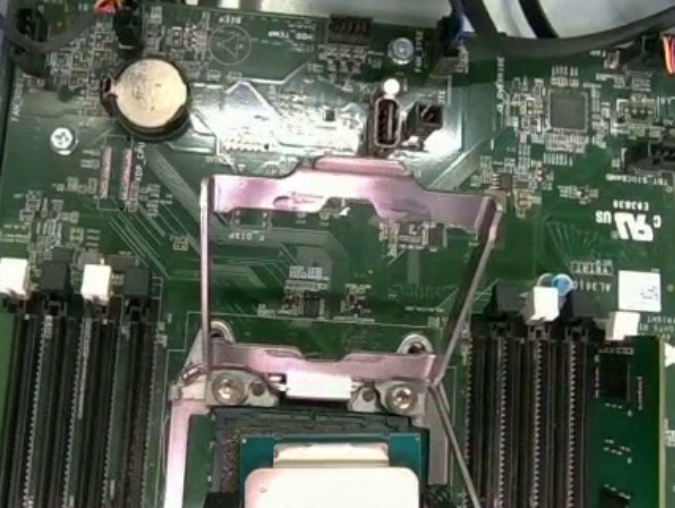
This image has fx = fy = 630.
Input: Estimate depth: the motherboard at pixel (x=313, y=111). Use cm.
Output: 18.3 centimetres
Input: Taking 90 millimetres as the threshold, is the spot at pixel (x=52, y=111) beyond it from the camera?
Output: yes
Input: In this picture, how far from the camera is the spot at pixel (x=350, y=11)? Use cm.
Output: 20.2 centimetres
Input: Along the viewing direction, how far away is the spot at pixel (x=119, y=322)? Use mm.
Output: 164 millimetres
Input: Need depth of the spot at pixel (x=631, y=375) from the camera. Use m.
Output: 0.161 metres
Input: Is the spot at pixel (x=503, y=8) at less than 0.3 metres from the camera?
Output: yes
